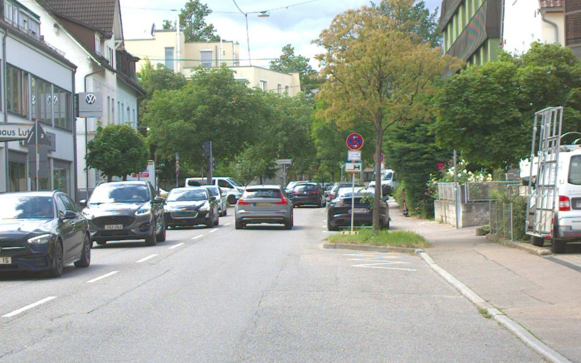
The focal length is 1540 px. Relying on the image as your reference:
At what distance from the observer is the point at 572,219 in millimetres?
28347

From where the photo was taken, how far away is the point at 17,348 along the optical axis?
1402 cm

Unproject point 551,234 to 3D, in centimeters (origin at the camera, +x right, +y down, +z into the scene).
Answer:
(492, 99, 2917)

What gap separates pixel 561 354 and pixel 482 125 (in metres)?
22.8

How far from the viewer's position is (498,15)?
197 ft

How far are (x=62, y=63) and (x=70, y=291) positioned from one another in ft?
156

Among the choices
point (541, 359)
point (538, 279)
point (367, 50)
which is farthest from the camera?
point (367, 50)

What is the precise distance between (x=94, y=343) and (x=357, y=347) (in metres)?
2.48

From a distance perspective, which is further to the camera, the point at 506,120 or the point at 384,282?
the point at 506,120

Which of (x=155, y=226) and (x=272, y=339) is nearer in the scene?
(x=272, y=339)

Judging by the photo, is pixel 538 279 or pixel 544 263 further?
pixel 544 263

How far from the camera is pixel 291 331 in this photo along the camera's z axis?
15.7m

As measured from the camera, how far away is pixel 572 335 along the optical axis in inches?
596

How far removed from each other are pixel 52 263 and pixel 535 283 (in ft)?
26.7

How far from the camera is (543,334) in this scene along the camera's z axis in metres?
15.5

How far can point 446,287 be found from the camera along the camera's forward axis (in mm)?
22538

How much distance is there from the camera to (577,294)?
64.8ft

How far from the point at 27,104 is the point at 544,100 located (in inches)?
1139

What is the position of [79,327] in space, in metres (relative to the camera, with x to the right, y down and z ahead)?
(-2.20, 1.52, 16.05)

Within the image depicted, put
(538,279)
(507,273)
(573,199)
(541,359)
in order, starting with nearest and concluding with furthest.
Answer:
(541,359) → (538,279) → (507,273) → (573,199)

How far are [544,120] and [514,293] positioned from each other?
15.1 m

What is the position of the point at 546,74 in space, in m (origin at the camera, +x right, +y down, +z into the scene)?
(5.85, -2.42, 35.35)

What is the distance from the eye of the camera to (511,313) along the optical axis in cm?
1787
